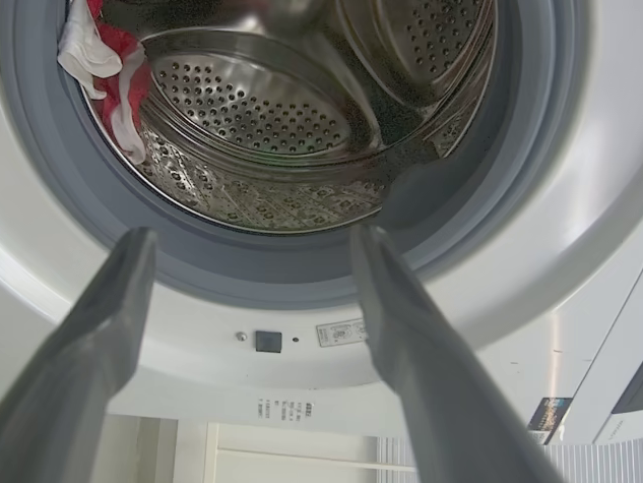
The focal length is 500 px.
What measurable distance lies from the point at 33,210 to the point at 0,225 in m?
0.032

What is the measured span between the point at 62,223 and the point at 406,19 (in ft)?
1.614

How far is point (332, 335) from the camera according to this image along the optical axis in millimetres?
420

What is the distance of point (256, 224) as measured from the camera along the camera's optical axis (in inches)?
17.56

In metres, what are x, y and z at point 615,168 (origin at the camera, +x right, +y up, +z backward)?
(0.182, 0.046, -0.328)

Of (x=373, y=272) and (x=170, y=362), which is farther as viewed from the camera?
(x=170, y=362)

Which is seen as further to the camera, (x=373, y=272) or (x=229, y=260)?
(x=229, y=260)

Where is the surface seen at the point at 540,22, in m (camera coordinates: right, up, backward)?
(0.119, 0.120, -0.278)

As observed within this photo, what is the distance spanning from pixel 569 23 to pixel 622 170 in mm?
102

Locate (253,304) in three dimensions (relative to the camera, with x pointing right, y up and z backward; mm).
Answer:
(-55, -51, -397)

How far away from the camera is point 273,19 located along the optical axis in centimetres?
64.3

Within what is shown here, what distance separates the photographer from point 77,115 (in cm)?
36.1

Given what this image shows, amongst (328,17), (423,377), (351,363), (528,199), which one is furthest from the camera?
(328,17)

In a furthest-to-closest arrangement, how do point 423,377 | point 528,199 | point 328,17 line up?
point 328,17 > point 528,199 > point 423,377

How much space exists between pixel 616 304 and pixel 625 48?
179mm

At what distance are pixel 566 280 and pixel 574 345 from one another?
6.2 cm

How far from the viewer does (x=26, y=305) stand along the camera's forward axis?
14.77 inches

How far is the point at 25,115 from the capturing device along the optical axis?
30.5cm

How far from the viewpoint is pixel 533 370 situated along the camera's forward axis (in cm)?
41.3

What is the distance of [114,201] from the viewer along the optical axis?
1.194ft

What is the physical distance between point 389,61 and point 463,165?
359 millimetres

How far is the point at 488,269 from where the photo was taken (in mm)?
377

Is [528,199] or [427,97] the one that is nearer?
[528,199]
